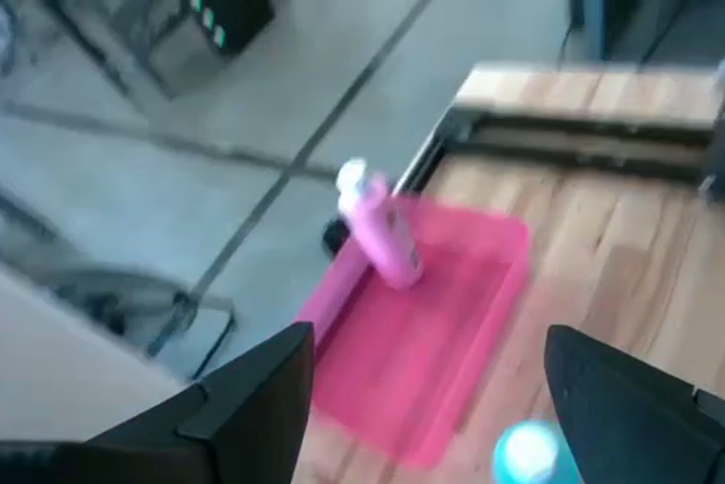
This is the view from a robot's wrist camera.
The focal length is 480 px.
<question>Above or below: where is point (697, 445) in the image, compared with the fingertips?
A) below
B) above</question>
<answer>A</answer>
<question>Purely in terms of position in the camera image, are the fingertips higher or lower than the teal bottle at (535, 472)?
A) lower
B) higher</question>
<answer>B</answer>
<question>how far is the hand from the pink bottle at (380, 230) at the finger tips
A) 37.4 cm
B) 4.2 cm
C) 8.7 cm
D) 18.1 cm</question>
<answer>A</answer>
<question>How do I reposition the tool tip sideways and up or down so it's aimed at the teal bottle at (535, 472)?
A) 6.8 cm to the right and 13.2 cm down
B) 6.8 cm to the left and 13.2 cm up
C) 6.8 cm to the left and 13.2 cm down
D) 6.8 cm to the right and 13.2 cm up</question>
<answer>A</answer>
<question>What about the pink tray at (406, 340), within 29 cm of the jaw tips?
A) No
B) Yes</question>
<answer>A</answer>
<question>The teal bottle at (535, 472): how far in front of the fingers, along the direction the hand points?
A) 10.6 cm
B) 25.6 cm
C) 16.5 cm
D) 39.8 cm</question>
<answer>A</answer>
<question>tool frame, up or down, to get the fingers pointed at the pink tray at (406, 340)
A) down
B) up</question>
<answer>A</answer>
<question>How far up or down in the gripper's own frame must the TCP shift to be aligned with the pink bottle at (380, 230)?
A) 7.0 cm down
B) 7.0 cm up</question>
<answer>A</answer>
